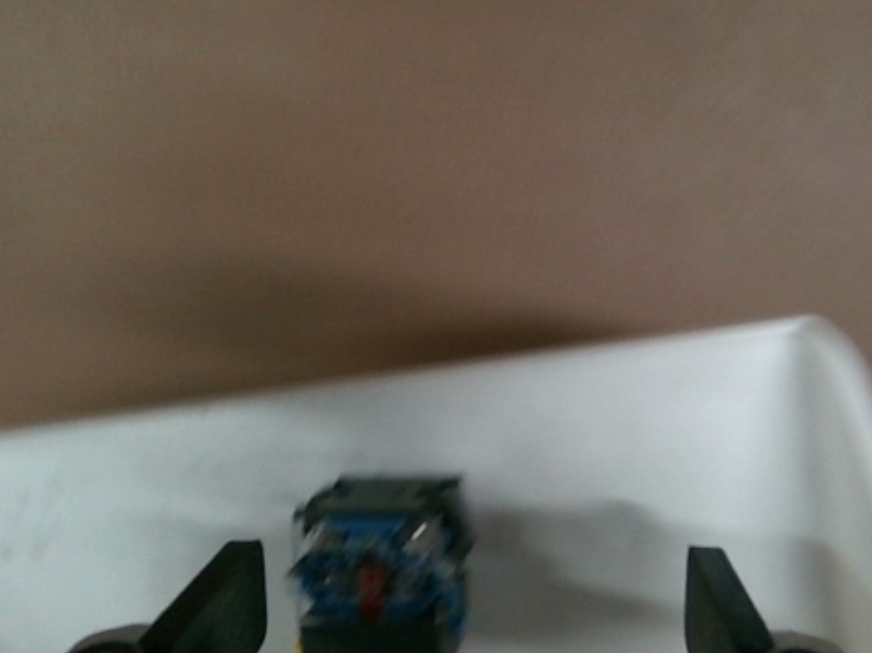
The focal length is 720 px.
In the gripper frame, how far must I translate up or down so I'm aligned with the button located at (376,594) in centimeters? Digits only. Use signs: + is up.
-3.8

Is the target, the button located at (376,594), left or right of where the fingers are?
left

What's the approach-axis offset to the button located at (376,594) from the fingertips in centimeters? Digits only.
5.2

